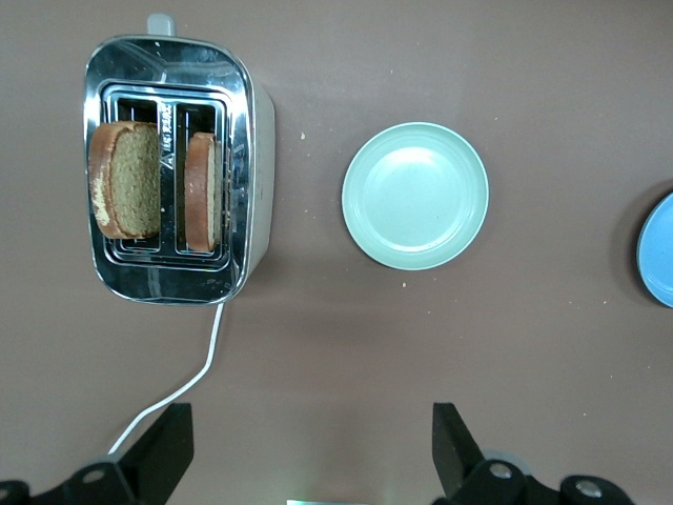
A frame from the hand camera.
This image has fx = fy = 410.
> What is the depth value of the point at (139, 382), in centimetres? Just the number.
61.3
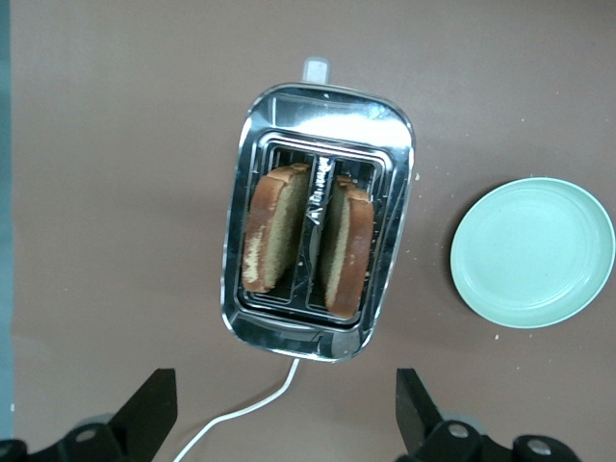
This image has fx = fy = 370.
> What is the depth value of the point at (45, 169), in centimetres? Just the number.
52.9
